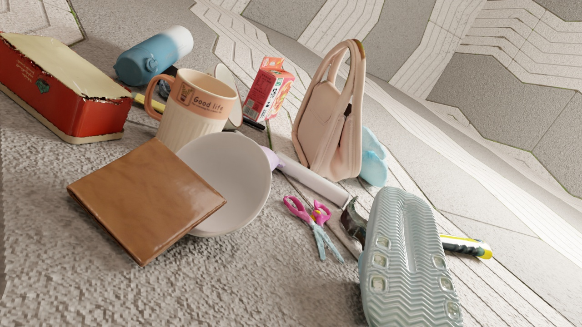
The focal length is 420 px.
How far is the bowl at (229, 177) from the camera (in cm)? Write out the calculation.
Opposite edges: (224, 131), (224, 234)
Real size ≈ 11.3 cm
Size in pixels = 234 - 131 = 103 px
Distance from the camera = focal length · real size / size in pixels = 420 · 11.3 / 103 = 46.1 cm
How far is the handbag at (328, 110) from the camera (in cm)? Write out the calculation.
Opposite edges: (342, 41), (336, 181)
Real size ≈ 25.1 cm
Size in pixels = √((342 - 336)² + (181 - 41)²) = 140 px
Distance from the camera = focal length · real size / size in pixels = 420 · 25.1 / 140 = 75.3 cm
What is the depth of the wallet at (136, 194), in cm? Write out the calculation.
Opposite edges: (67, 187), (226, 202)
Real size ≈ 15.3 cm
Size in pixels = √((226 - 67)² + (202 - 187)²) = 160 px
Distance from the camera = focal length · real size / size in pixels = 420 · 15.3 / 160 = 40.2 cm
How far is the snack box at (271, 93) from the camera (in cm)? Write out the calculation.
Opposite edges: (283, 58), (255, 122)
Real size ≈ 14.6 cm
Size in pixels = √((283 - 255)² + (122 - 58)²) = 70 px
Distance from the camera = focal length · real size / size in pixels = 420 · 14.6 / 70 = 87.6 cm
